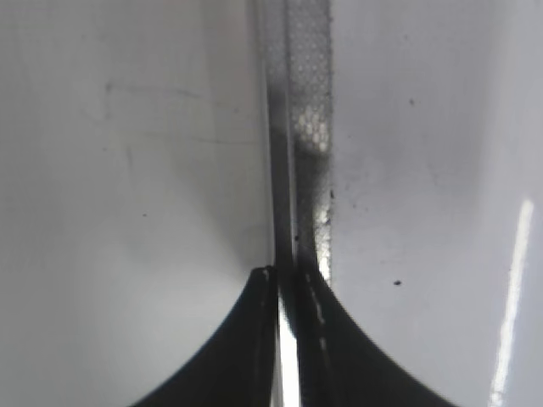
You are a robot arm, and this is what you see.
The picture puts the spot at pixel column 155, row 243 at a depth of 11.8 cm.
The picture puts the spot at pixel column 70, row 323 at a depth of 12.5 cm.
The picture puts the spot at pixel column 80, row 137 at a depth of 10.6 cm.
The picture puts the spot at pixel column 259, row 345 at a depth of 8.1 cm.
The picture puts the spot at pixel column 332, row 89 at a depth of 10.0 cm.
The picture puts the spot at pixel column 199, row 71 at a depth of 10.2 cm.
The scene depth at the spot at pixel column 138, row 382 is 13.6 cm.
